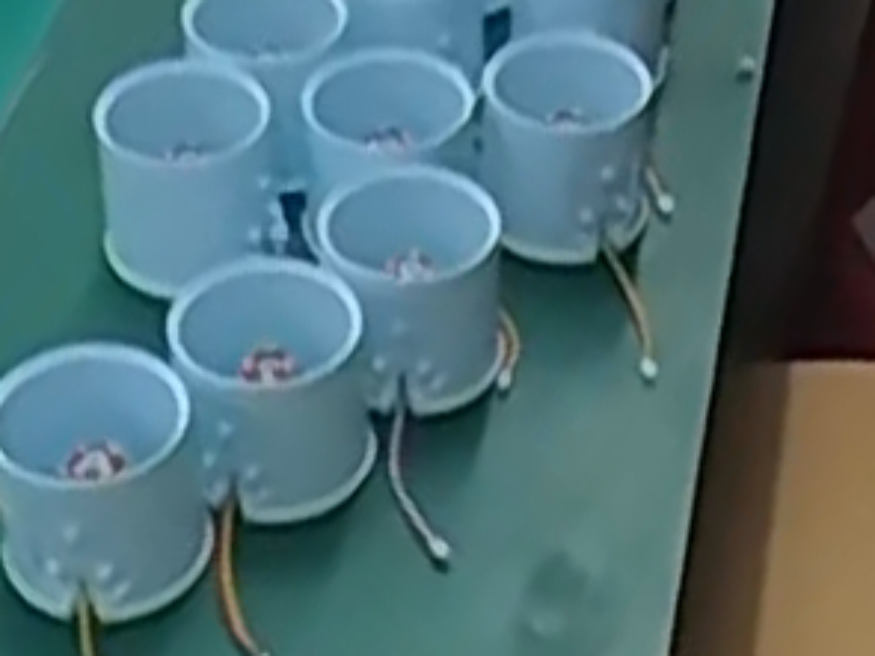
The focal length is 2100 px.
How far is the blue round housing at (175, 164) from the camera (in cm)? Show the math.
Edge pixels: (175, 58), (174, 297)
Physical span ≈ 7.4 cm
Span in pixels = √((175 − 174)² + (297 − 58)²) = 239 px
Depth = focal length × physical span ÷ span in pixels = 2100 × 7.4 ÷ 239 = 65.0 cm
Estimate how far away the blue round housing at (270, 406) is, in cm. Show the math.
Edge pixels: (267, 254), (267, 525)
Physical span ≈ 7.5 cm
Span in pixels = 525 − 254 = 271 px
Depth = focal length × physical span ÷ span in pixels = 2100 × 7.5 ÷ 271 = 58.1 cm
